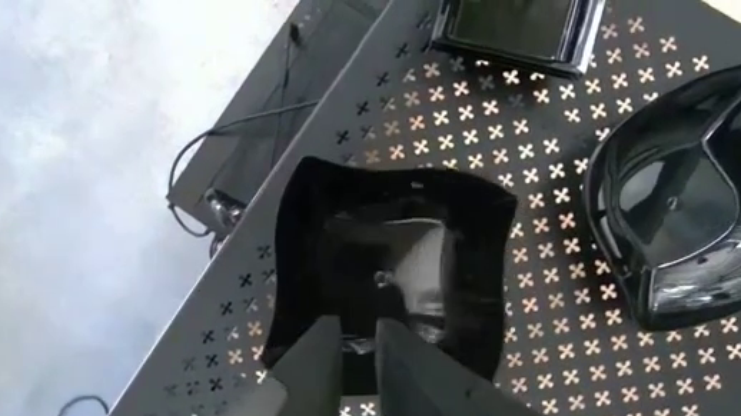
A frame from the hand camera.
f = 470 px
Operator: How far forward is the square plate at <391, 279>, measured from the fingertips along where the gripper points? Use millimeters. Digits only.
Robot: 78
Operator: Which way must you shift to be aligned with the square plate at <391, 279>: left or right?
Robot: right
